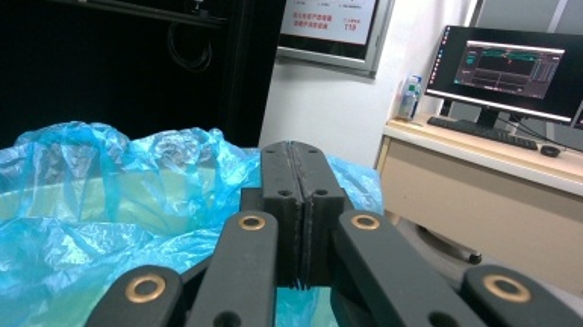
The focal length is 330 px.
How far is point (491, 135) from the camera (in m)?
1.44
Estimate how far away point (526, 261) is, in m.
1.21
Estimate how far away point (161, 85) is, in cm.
151.8
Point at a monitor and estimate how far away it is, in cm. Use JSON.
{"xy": [503, 70], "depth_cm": 148.1}
